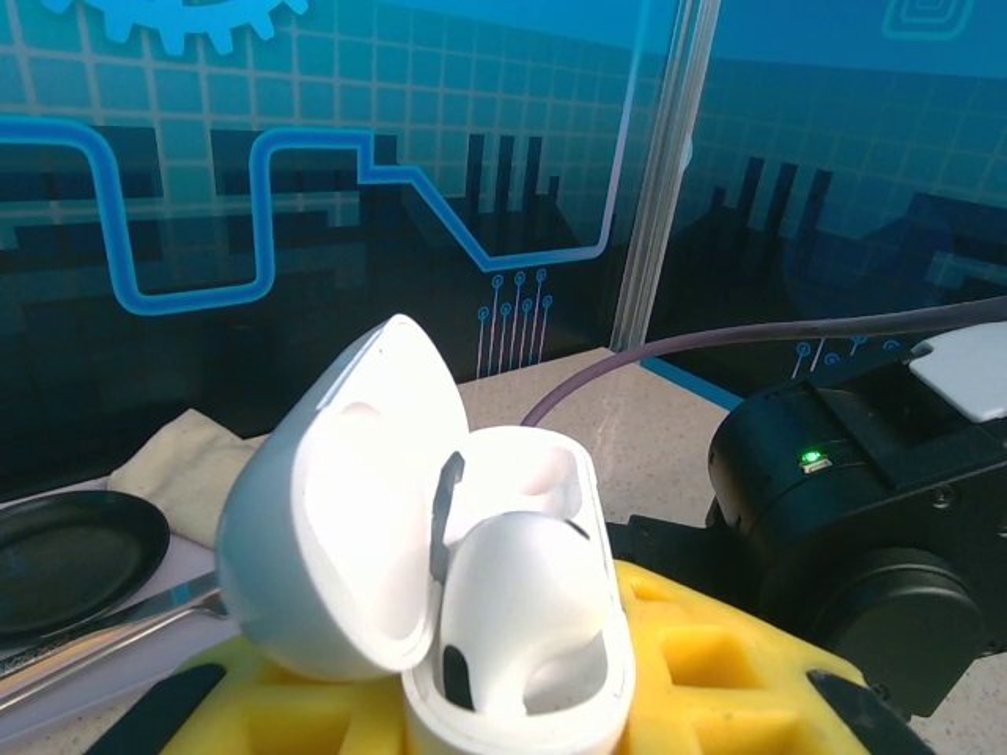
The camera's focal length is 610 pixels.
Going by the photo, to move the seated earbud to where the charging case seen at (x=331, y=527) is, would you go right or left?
left

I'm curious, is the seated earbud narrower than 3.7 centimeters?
yep

